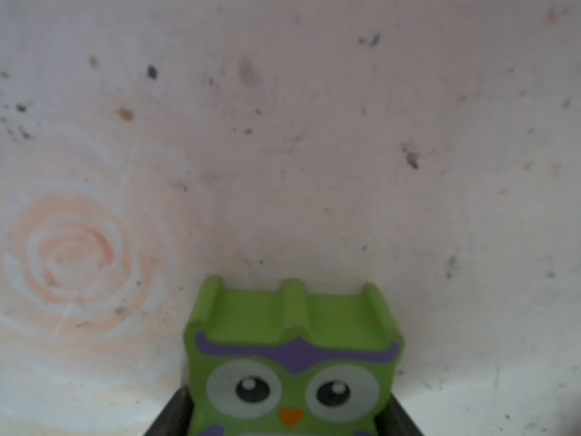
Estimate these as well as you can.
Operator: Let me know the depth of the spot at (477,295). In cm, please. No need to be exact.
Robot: Around 8 cm.
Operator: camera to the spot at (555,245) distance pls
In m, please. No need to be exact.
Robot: 0.08 m from the camera.
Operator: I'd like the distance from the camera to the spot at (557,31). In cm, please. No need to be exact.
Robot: I'd estimate 6 cm.
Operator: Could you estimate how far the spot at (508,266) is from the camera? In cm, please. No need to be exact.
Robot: That's 8 cm.
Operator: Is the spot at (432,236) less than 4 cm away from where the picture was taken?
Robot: no
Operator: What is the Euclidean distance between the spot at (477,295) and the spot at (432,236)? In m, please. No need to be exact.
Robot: About 0.02 m.
